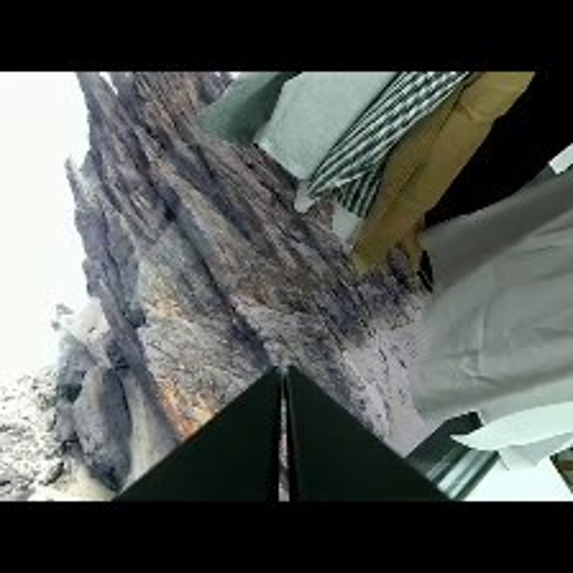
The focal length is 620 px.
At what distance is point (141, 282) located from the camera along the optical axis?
796 millimetres

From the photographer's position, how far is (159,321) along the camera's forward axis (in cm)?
78.0

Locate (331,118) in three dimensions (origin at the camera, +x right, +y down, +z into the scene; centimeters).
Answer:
(9.8, -27.6, 96.0)

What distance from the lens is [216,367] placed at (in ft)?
2.586

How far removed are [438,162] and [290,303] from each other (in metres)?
0.335

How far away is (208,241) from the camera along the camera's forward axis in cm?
91.0

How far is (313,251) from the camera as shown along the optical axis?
1.048 metres

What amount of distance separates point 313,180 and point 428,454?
0.491 meters

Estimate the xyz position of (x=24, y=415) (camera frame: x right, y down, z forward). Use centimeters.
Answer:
(-24.7, 12.2, 62.2)

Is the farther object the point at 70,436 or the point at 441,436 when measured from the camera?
the point at 441,436

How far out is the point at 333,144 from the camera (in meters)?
1.008

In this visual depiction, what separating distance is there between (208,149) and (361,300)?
364 millimetres

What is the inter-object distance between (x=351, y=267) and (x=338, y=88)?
0.314 metres

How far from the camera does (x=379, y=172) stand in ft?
3.516

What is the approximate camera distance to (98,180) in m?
0.843

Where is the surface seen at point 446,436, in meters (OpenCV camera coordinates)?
(0.290, 0.230, 1.000)

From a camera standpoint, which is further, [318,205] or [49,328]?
[318,205]

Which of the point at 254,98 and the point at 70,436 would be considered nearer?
the point at 70,436

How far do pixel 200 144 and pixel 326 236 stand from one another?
27.2cm

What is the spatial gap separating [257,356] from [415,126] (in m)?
0.457

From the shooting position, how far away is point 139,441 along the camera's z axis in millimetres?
674
